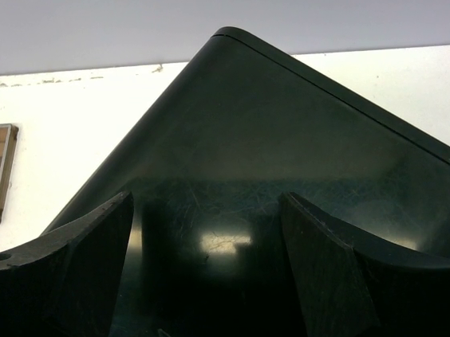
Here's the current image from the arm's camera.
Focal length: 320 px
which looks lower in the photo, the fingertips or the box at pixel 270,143 In the photo, the fingertips appear lower than the box at pixel 270,143.
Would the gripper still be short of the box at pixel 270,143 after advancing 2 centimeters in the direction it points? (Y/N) Y
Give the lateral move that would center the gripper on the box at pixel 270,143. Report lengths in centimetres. The TCP must translate sideways to align with the box at pixel 270,143, by 3.4 centimeters to the right.
